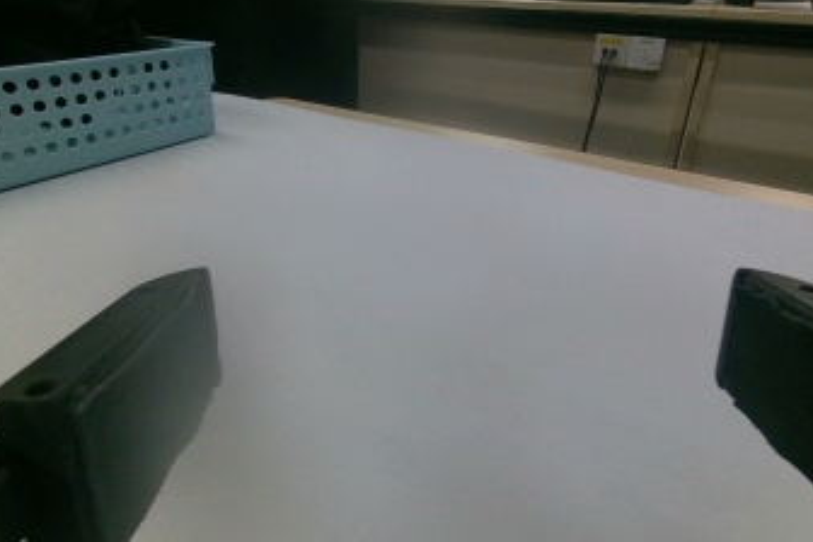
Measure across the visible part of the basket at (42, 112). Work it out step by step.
Actual size ≈ 8.1 cm
Opposite edges: (49, 63), (67, 172)
Apparent size = √((67 − 49)² + (172 − 63)²) = 110 px
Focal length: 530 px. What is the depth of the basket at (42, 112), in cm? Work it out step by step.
Depth = focal length × actual size / apparent size = 530 × 8.1 / 110 = 39.0 cm
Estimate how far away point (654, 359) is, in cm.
22.3
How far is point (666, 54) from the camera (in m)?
1.334
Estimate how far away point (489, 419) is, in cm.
19.3
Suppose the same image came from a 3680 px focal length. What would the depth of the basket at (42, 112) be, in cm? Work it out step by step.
Depth = focal length × actual size / apparent size = 3680 × 8.1 / 110 = 271.0 cm
